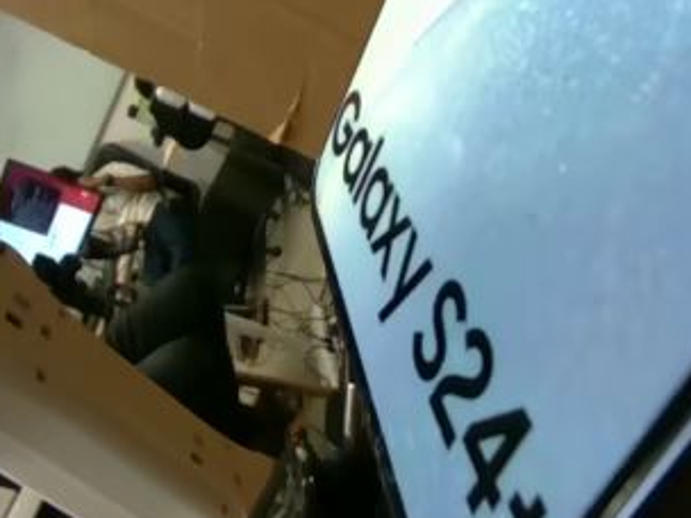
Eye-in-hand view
estimated depth of the spot at pixel (530, 478): 1.8 inches
camera-to-spot at pixel (414, 62) distance: 3.1 inches
the spot at pixel (267, 335) depth from viewpoint: 123.5 inches
nearest to cam (the spot at pixel (555, 507)|the spot at pixel (358, 237)): the spot at pixel (555, 507)
direct distance the spot at pixel (555, 507)–the spot at pixel (414, 62): 2.0 inches
